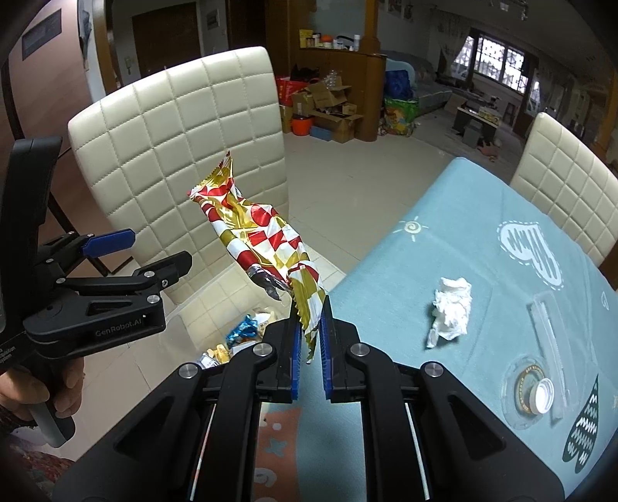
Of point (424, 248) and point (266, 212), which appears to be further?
point (424, 248)

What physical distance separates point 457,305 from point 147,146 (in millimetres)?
473

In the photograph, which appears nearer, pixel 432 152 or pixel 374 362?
pixel 374 362

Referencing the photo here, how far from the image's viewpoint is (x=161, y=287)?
0.420ft

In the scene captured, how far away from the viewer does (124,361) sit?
80.9cm

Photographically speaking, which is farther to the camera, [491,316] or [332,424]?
[491,316]

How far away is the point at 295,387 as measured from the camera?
6.8cm

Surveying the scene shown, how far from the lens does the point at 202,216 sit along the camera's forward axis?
454 mm

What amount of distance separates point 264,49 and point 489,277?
0.53 metres

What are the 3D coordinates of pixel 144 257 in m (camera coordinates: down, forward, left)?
(0.018, 0.386, 0.319)

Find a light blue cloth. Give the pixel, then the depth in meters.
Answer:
(443, 250), 0.259 meters

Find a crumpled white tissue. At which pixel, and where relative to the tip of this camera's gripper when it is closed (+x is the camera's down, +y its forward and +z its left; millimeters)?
(449, 311), offset (19, 47, -122)

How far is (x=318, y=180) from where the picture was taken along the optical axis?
1633mm

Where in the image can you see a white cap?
(541,398)

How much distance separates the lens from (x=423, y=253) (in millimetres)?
257

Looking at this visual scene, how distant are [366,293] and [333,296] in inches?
1.29

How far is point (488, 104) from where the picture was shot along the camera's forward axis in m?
2.88

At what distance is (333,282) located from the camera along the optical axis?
59.8 cm

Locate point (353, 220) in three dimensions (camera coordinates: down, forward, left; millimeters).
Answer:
(-161, 1378, -268)

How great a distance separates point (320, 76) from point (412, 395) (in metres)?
2.43
